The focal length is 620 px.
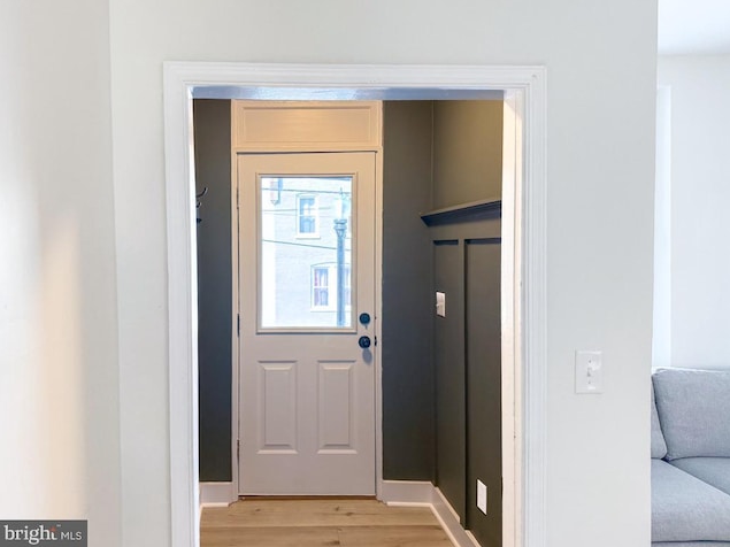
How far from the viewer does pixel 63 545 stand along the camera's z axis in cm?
125

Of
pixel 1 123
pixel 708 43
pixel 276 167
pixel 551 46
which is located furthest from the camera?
pixel 276 167

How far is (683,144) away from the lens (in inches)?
129

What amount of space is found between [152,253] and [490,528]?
1.84 m

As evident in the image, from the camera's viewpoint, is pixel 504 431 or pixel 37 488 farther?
pixel 504 431

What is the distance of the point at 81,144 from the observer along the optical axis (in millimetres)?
1416

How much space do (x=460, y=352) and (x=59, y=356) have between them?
2.08m

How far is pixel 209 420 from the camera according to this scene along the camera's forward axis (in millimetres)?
3700

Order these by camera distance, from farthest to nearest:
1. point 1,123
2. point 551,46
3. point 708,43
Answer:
point 708,43 > point 551,46 > point 1,123

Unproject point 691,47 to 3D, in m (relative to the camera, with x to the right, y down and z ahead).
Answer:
(1.66, -1.15, 3.14)

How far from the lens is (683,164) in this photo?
3.27 meters

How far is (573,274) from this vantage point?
1775mm

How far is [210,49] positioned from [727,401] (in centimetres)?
278

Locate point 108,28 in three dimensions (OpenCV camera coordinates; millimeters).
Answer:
(-680, -651, 1644)

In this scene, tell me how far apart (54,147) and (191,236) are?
50 centimetres

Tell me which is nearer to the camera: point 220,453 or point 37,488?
point 37,488

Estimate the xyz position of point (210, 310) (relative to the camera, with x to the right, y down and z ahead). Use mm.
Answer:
(-918, 223, 3696)

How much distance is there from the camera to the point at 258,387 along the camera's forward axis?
3739 mm

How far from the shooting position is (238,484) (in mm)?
3729

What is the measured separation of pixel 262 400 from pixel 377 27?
2.57m

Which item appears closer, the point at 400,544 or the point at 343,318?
the point at 400,544

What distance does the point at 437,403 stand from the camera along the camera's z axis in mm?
3576

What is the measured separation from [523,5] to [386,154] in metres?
1.96
